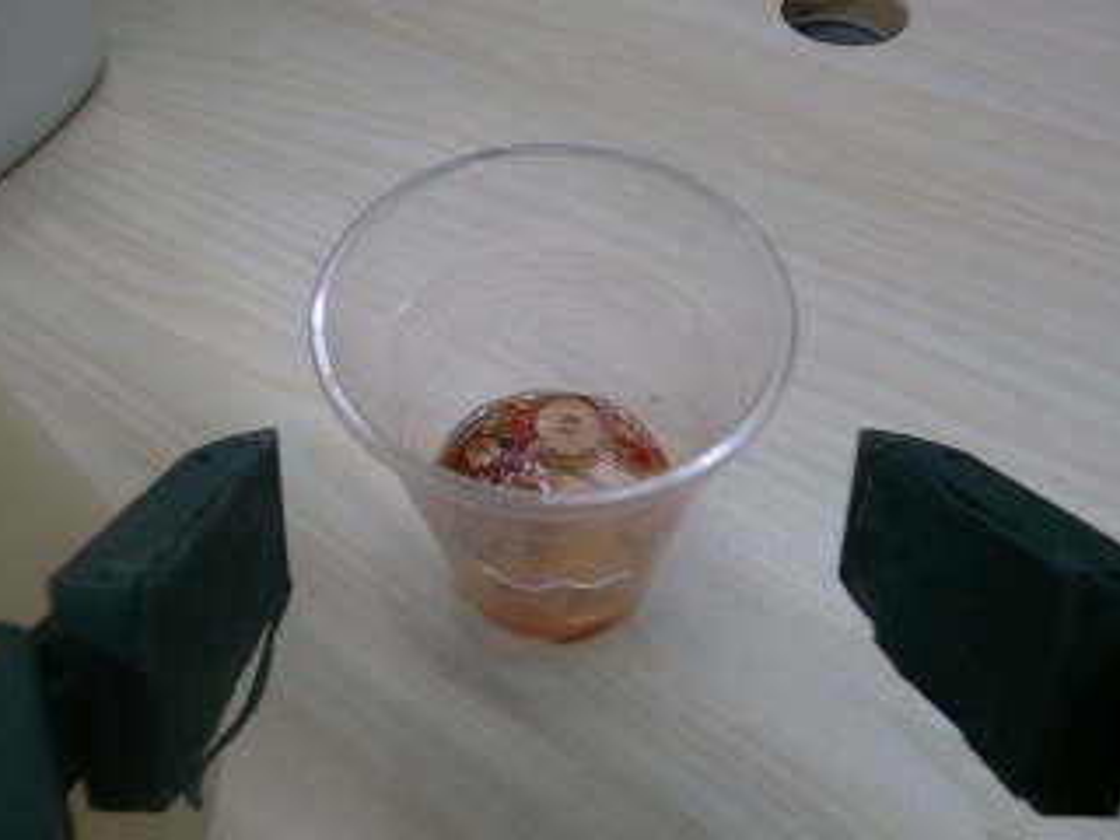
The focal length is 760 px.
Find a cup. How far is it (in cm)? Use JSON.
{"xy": [551, 271], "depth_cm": 15.2}
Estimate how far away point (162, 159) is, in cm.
28.7
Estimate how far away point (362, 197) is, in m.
0.267
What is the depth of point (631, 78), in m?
0.294
